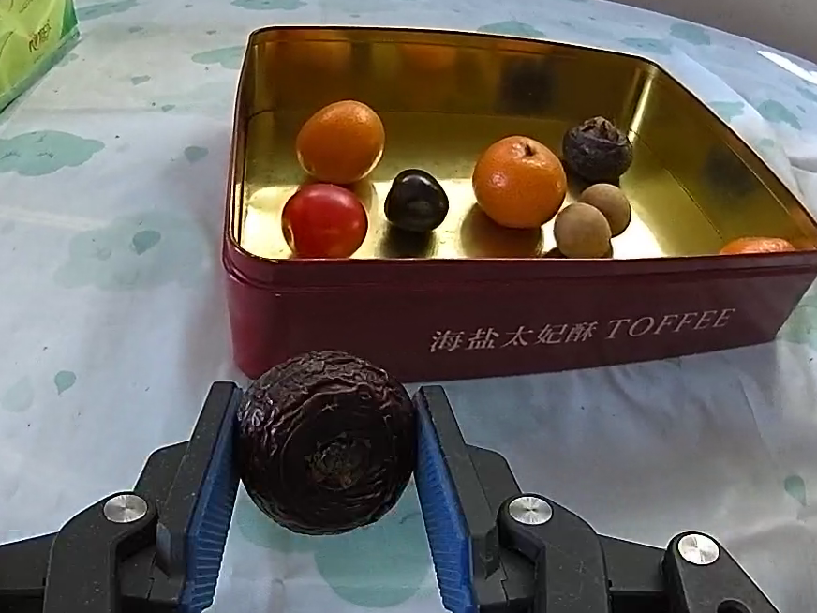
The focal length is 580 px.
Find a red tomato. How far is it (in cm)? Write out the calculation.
Location: (325, 222)
Opposite edges: (281, 220), (367, 220)
Size in pixels = 367 - 281 = 86 px
Real size: about 3.1 cm
Depth = focal length * real size / size in pixels = 580 * 3.1 / 86 = 20.9 cm
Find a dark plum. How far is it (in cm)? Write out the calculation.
Location: (417, 199)
Opposite edges: (387, 192), (447, 212)
Size in pixels = sqrt((447 - 387)^2 + (212 - 192)^2) = 63 px
Real size: about 2.5 cm
Depth = focal length * real size / size in pixels = 580 * 2.5 / 63 = 23.0 cm
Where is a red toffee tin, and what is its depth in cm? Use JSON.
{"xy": [511, 314], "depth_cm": 16.1}
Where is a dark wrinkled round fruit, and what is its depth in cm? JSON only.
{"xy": [328, 441], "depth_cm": 10.2}
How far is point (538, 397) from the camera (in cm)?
17.5
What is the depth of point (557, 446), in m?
0.161
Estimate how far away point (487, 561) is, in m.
0.070
